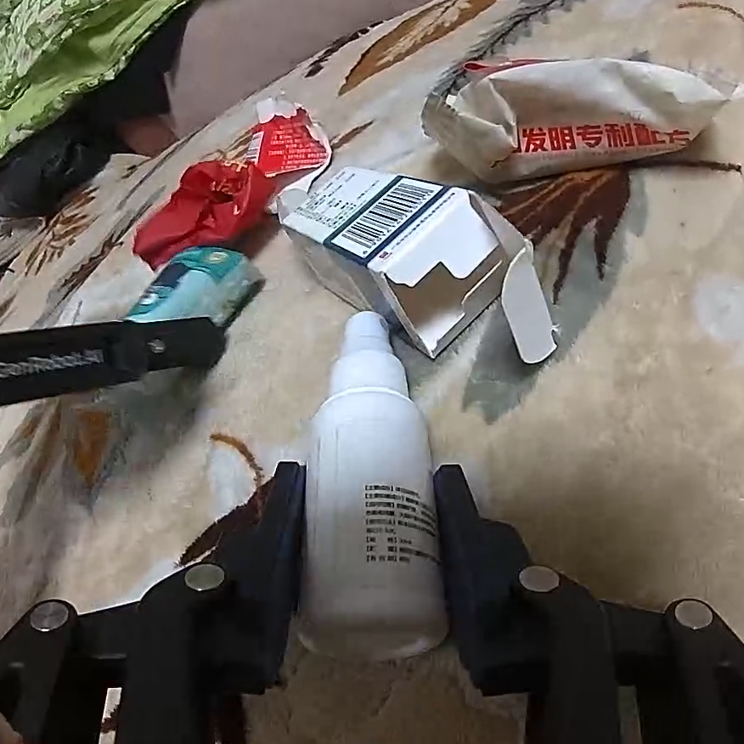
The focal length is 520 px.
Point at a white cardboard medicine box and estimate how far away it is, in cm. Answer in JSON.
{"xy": [418, 252], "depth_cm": 13.7}
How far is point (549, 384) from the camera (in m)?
0.13
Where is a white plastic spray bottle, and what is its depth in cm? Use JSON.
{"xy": [371, 601], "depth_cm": 8.7}
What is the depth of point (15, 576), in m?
0.19
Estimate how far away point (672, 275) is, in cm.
12.3
